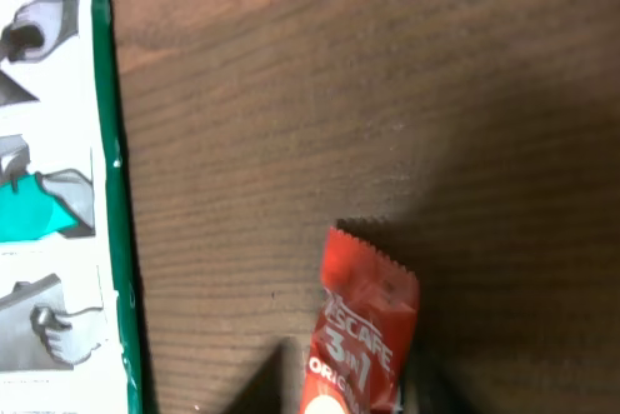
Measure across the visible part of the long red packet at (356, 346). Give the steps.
Actual size ≈ 2.2 cm
Edges: (312, 338), (406, 355)
Size in the image = sqrt((406 - 312)^2 + (355 - 338)^2) = 96 px
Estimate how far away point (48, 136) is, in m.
0.14
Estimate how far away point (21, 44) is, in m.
0.14
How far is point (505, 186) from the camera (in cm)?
8.6
